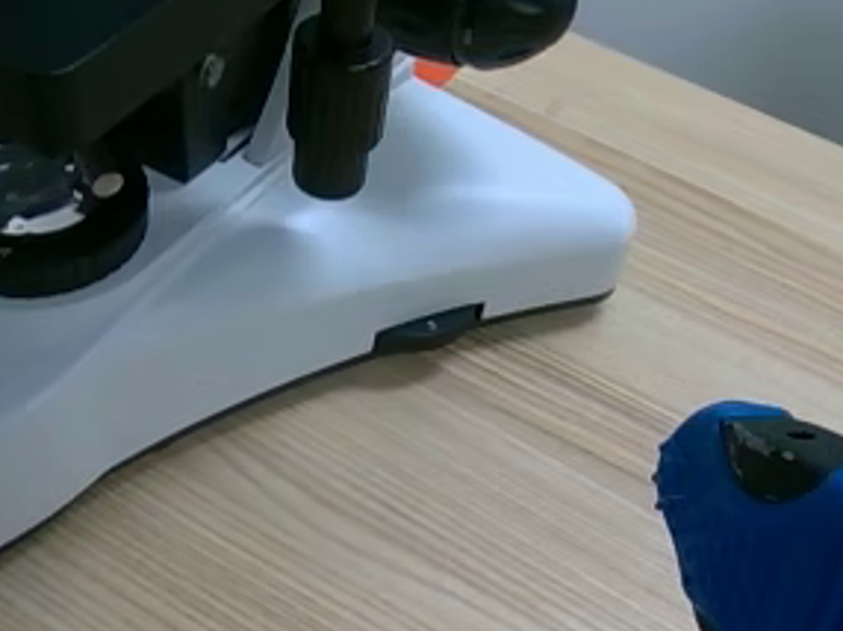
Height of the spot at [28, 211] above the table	3 inches
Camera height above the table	12 inches
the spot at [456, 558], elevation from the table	0 inches
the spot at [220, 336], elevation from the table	2 inches
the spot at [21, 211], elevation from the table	3 inches
